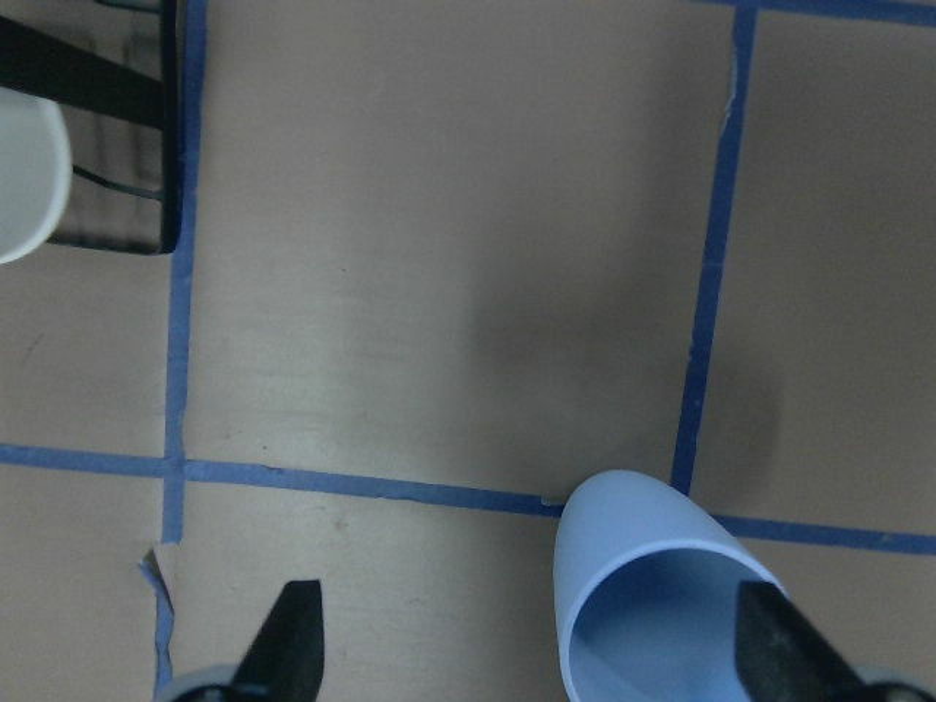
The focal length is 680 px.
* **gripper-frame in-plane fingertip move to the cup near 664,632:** Right by 0.069 metres; down by 0.075 metres
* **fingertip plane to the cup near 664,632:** 0.121 metres
